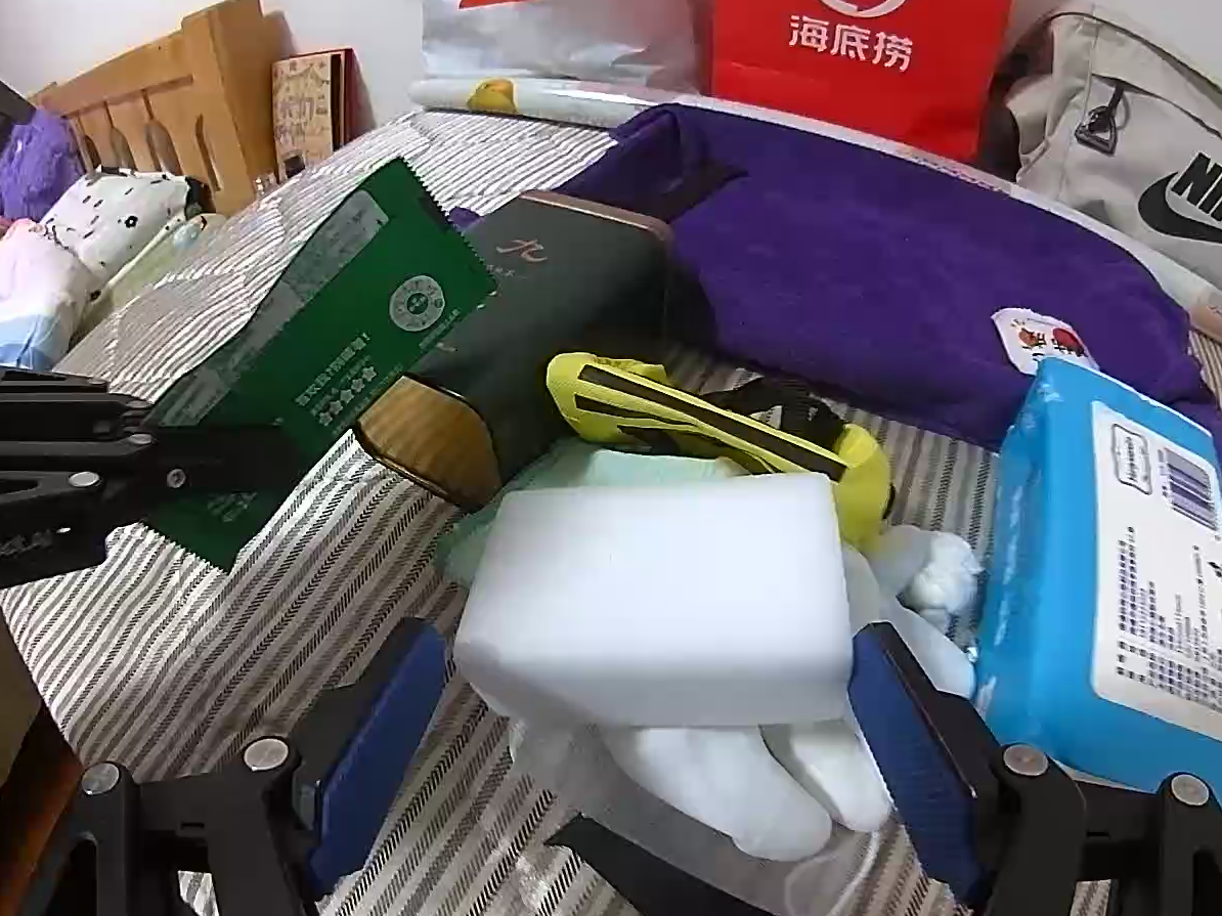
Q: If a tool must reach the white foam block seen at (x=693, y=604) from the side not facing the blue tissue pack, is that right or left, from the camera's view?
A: left
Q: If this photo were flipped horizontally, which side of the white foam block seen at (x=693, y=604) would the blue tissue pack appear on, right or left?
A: left
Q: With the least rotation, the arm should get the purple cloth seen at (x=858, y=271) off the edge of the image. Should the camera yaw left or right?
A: left
